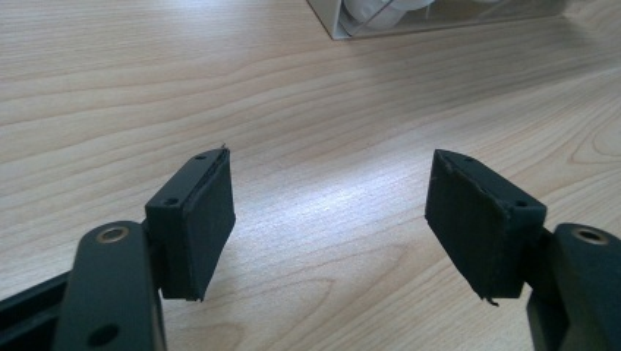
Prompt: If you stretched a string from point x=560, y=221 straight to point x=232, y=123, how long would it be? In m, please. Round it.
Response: 0.19

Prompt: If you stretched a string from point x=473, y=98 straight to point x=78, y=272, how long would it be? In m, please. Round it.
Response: 0.23

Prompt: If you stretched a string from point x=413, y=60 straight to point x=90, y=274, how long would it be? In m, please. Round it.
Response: 0.22

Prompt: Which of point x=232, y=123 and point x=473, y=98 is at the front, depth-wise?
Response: point x=232, y=123

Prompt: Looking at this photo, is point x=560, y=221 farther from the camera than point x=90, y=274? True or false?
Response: True

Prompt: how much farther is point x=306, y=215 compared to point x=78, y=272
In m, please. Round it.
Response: 0.08

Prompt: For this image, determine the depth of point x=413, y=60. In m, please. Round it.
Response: 0.22

